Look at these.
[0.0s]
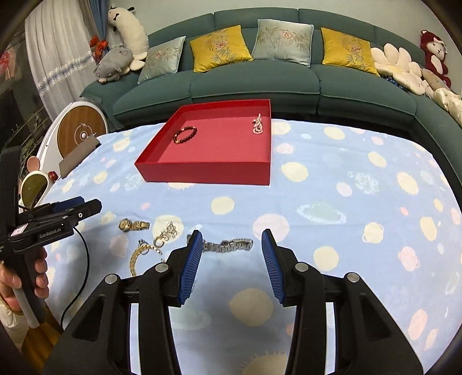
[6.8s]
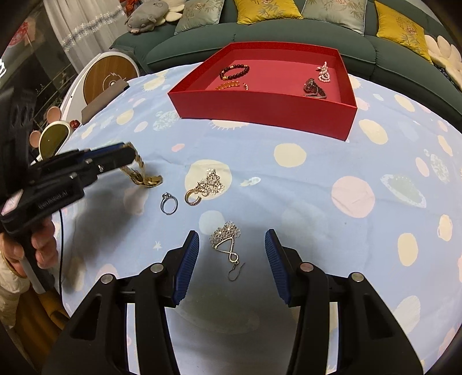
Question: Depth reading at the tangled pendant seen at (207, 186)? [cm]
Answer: 18.2 cm

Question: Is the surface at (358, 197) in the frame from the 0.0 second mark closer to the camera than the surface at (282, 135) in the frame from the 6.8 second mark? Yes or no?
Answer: no

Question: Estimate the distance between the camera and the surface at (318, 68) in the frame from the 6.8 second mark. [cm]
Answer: 26.3 cm

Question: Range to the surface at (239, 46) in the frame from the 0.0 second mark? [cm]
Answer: 97.2 cm

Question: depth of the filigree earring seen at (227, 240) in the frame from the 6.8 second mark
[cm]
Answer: 14.8 cm

